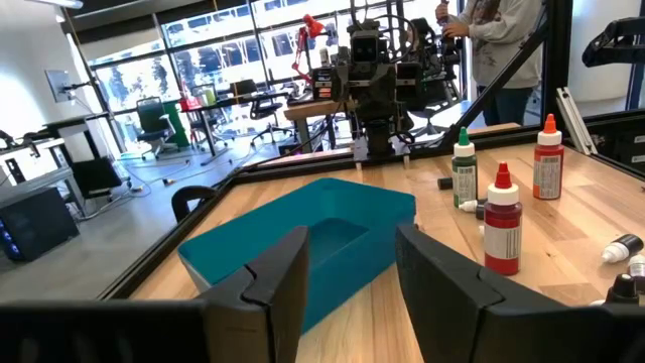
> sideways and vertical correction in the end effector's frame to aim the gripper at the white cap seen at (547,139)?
The gripper should go 29.1 cm right and 3.7 cm down.
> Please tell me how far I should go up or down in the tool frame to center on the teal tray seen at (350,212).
Go 15.3 cm down.
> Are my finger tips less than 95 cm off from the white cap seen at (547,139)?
yes
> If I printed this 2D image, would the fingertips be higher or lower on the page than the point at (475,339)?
In the 2D image, the fingertips appear higher than the point at (475,339).
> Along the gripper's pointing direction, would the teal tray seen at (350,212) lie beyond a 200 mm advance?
yes
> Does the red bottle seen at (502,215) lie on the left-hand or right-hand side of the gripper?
That's right.
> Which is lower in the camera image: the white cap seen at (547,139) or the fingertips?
In the camera image, the fingertips appear lower than the white cap seen at (547,139).
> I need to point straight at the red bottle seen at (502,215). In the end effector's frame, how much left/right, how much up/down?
It's 16.2 cm right and 8.0 cm down.
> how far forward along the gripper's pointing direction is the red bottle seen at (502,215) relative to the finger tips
Estimated 19.1 cm.
